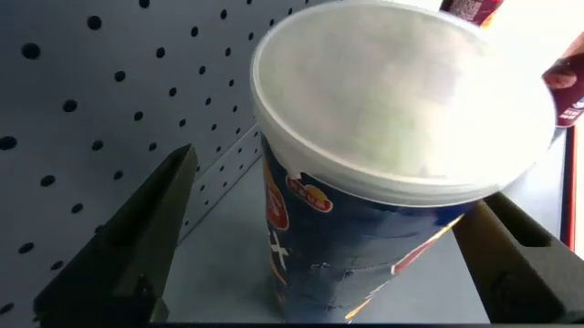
Is point (61, 24) more remote from the camera than point (258, 266)? (yes/no)
=> No.
Depth to point (131, 20), please.
=> 5.4 inches.
Let me check the distance from point (61, 24) to point (114, 122).
=> 1.9 inches.
Assess if point (114, 122) is at a larger distance from the camera than point (26, 17). (yes/no)
=> Yes.
